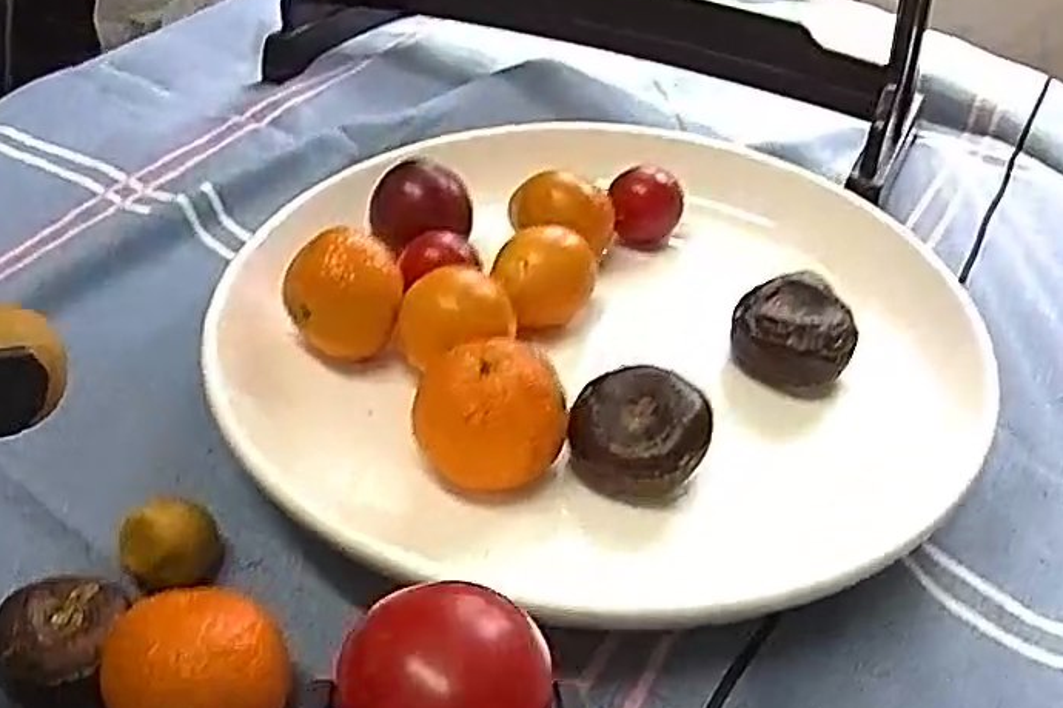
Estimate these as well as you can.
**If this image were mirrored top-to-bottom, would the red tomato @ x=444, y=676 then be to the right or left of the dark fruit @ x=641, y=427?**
left

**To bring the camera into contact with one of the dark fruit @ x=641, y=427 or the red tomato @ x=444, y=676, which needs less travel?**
the red tomato

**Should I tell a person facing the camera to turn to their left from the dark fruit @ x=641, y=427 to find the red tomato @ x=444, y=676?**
no

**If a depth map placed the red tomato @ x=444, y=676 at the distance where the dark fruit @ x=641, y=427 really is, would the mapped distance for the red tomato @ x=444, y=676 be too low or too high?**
too high

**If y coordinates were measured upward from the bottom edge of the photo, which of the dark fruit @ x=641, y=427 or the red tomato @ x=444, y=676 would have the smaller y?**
the red tomato

